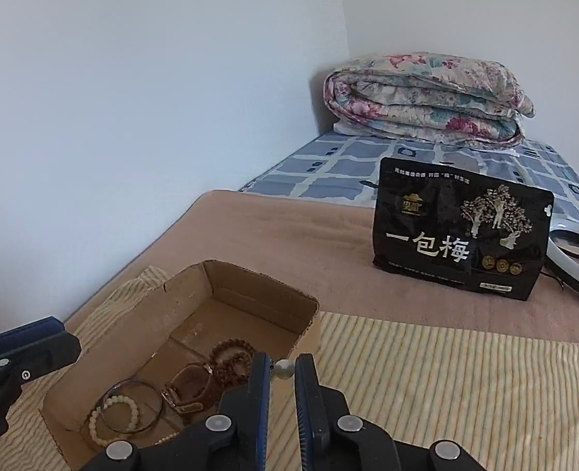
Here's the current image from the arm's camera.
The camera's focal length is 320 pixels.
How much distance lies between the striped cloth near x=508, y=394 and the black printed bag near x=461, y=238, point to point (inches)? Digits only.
7.8

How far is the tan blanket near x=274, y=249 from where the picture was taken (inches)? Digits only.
19.7

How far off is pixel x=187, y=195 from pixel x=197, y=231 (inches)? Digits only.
4.4

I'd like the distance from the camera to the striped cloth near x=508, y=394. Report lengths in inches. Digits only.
9.2

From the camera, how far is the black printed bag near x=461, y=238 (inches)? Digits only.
14.3

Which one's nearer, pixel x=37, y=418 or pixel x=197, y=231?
pixel x=37, y=418

